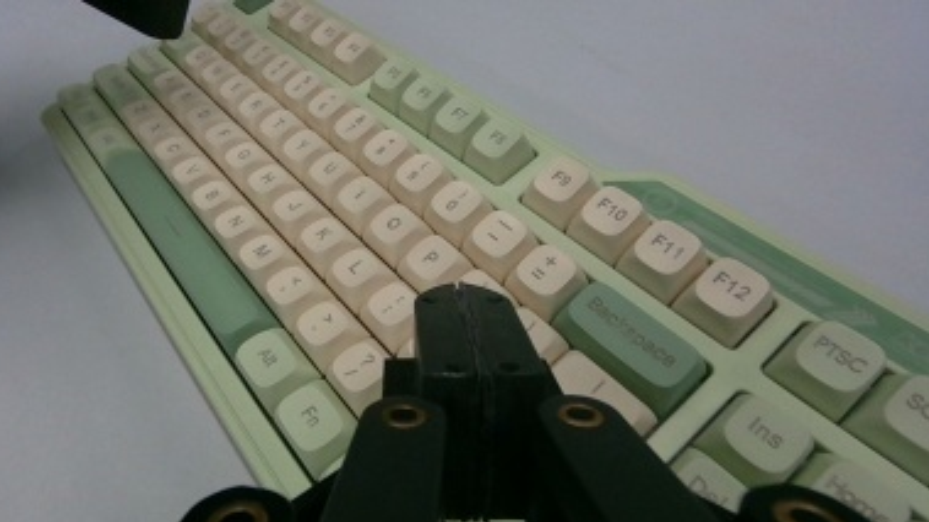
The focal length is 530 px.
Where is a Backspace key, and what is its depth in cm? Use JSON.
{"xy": [633, 341], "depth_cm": 13.3}
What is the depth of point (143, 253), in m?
0.190
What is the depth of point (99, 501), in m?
0.164
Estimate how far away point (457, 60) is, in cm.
27.2
